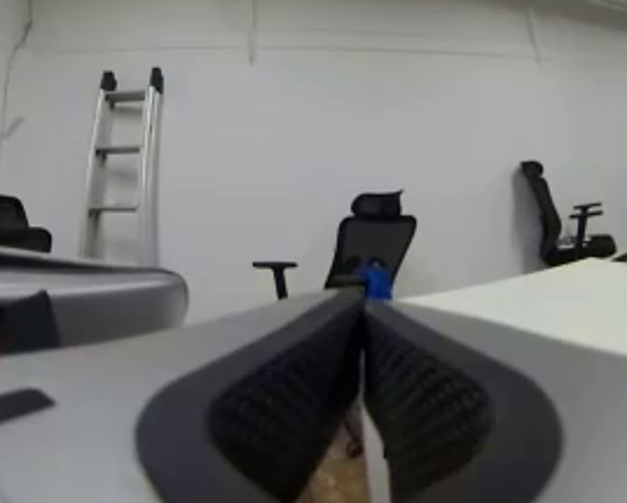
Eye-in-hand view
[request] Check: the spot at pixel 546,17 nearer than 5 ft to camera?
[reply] no
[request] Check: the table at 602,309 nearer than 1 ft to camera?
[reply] no
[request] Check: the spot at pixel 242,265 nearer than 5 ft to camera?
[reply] no
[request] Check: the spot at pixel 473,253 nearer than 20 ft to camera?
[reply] yes
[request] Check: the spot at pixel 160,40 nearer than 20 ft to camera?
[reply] yes
